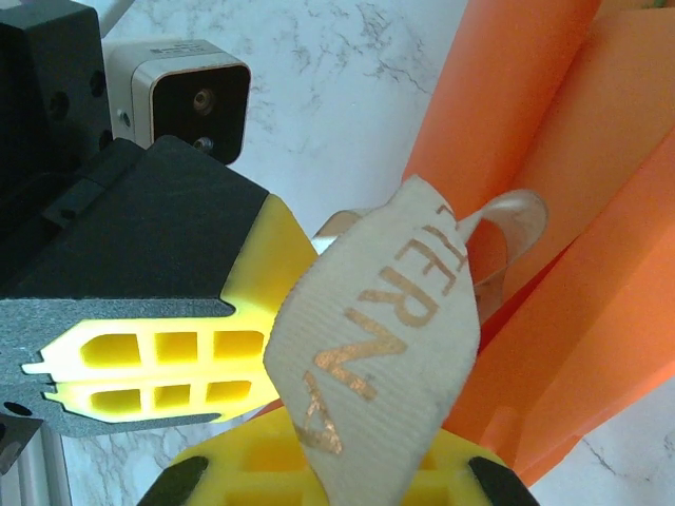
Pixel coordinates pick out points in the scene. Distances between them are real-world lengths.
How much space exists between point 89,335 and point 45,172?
44 millimetres

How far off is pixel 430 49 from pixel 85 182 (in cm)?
21.8

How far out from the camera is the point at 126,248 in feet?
0.246

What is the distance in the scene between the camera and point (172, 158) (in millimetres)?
98

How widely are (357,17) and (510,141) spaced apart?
187mm

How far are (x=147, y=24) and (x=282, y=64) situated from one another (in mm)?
221

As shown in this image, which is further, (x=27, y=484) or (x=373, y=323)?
(x=27, y=484)

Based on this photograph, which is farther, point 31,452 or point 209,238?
point 31,452

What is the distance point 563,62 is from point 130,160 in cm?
15.2

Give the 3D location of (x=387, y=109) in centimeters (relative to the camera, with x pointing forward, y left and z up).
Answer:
(24.8, -3.0, 8.8)

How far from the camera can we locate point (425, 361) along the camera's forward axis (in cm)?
5.9

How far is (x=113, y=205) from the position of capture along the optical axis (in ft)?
0.268

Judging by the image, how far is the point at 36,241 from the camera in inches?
3.16

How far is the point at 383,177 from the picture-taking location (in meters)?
0.237

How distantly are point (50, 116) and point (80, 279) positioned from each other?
42mm

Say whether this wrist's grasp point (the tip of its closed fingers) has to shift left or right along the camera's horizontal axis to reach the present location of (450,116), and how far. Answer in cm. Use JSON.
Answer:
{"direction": "right", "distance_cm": 4.4}

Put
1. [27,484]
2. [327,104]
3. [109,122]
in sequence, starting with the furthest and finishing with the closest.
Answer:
[27,484]
[327,104]
[109,122]

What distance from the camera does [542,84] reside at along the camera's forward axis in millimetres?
151

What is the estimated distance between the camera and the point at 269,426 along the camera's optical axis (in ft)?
0.243

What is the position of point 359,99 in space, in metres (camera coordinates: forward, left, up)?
(0.261, -0.014, 0.099)

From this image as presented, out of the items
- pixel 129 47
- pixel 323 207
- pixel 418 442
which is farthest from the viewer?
pixel 323 207

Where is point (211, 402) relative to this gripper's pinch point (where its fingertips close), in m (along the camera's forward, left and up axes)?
(0.003, 0.030, 0.002)

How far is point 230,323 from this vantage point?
7.7 centimetres

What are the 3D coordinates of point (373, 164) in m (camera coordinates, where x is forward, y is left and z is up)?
(0.242, -0.021, 0.053)

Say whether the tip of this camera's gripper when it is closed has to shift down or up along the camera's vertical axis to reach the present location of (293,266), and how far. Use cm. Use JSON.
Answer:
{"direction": "up", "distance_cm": 3.4}

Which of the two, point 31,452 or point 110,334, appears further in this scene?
point 31,452

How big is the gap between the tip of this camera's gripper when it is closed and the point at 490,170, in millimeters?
103
